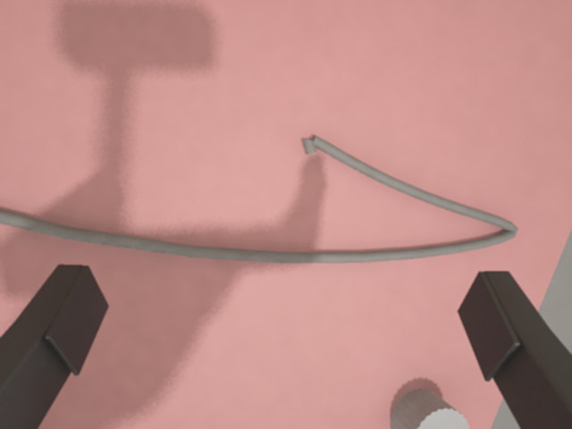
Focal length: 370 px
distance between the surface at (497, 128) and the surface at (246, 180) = 181 millimetres
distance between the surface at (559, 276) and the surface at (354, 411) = 1290 millimetres
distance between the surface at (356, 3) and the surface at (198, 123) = 124 millimetres
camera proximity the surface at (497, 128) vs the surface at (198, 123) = The surface at (198, 123)
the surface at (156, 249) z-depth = 197 millimetres
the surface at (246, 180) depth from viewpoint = 214 millimetres
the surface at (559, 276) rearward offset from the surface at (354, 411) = 972 millimetres
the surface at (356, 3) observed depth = 229 millimetres
